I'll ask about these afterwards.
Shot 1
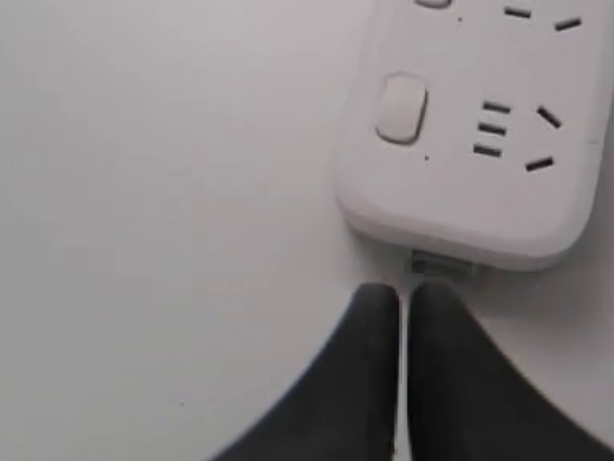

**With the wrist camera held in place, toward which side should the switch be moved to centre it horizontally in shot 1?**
left

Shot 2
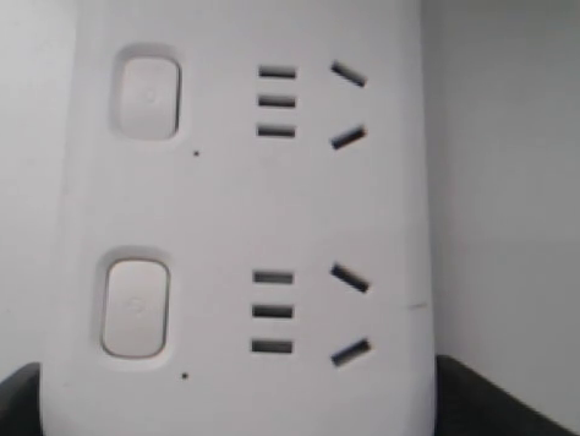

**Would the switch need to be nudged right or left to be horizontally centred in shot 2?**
right

